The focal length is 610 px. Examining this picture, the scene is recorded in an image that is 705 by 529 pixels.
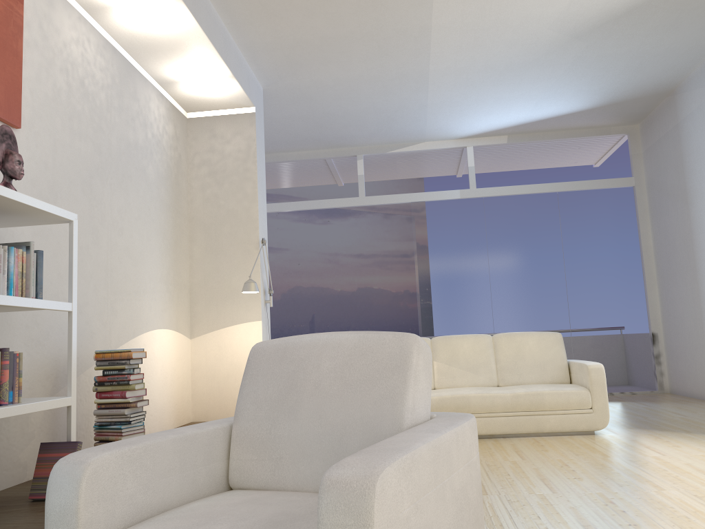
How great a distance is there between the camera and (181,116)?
238 inches

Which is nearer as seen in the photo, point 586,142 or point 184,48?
point 184,48

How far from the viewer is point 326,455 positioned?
1808 mm

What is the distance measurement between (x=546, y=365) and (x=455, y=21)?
3.18 meters

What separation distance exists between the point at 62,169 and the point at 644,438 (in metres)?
4.56

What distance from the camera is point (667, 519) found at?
2645 mm

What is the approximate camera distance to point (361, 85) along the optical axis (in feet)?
21.6

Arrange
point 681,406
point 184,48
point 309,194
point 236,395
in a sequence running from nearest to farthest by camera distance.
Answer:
1. point 184,48
2. point 236,395
3. point 681,406
4. point 309,194

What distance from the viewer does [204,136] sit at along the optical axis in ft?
20.2

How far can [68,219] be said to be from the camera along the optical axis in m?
3.09

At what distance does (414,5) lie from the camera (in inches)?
200

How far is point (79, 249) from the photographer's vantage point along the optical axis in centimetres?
403

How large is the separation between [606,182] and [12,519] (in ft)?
25.6

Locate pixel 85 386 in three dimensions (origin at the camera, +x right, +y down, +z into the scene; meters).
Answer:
(-1.75, 0.80, 4.00)

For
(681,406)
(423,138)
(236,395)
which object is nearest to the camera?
(236,395)

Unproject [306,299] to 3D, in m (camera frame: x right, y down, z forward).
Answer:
(-1.01, 0.77, 13.53)

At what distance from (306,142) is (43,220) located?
18.2 ft

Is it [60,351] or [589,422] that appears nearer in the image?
[60,351]

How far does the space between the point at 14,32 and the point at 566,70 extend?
17.1 ft

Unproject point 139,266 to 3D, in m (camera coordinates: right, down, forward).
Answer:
(-1.71, 0.02, 4.90)

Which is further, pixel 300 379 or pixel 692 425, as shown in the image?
pixel 692 425

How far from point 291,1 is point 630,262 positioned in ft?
18.6

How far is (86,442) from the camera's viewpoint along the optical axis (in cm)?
397
